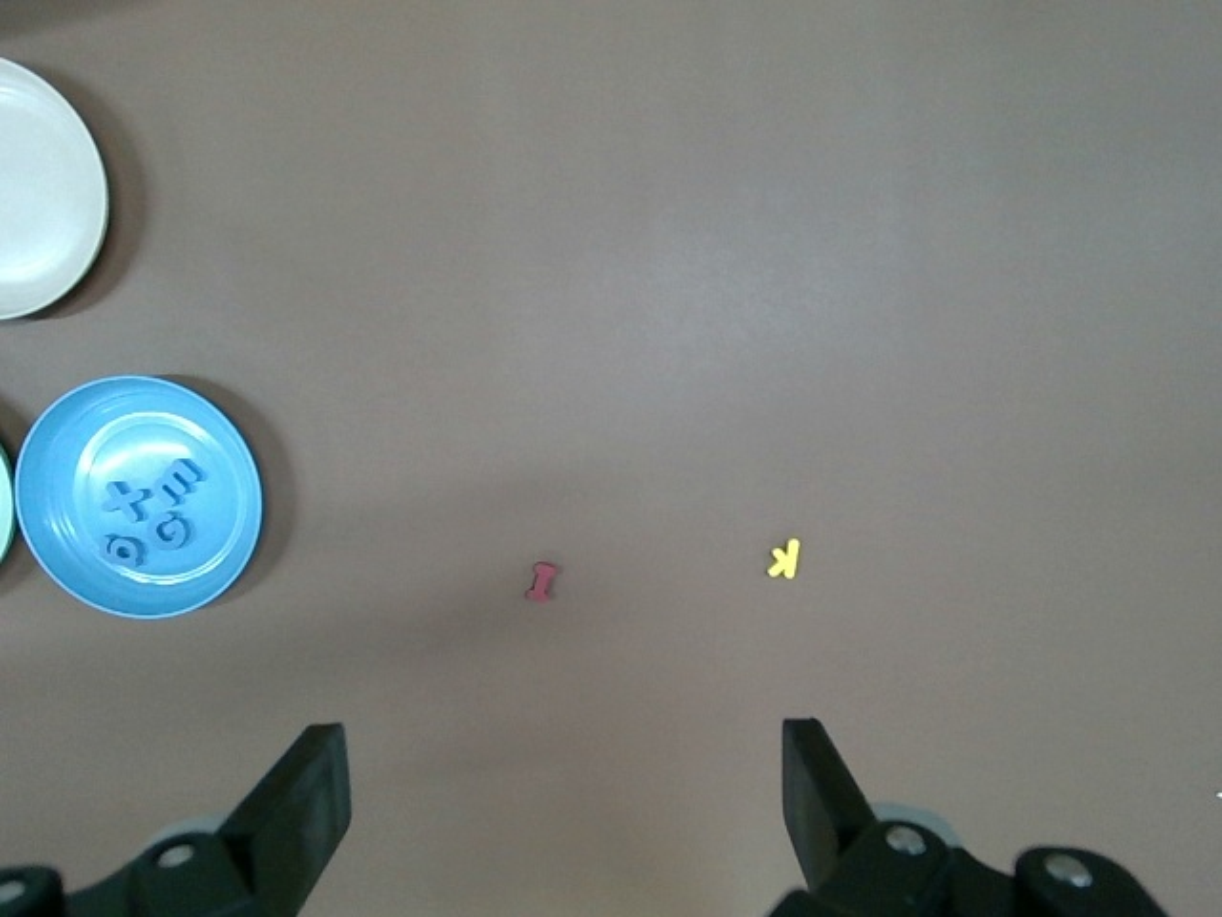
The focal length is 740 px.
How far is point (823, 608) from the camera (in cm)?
62.8
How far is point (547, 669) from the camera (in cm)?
63.6
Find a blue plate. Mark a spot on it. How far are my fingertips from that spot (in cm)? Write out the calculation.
Where the fingertips would meet: at (567, 730), depth: about 16.4 cm
Blue plate: at (138, 478), depth: about 60.6 cm
Ahead = object depth - fingertip depth = 60.6 - 16.4 = 44.2 cm
Right of the fingertips: about -38.4 cm
Down from the fingertips: about -4.6 cm
Straight-line distance = sqrt(ahead^2 + right^2 + down^2) = sqrt(44.2^2 + (-38.4)^2 + (-4.6)^2) = 58.7 cm
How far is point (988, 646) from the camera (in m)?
0.631
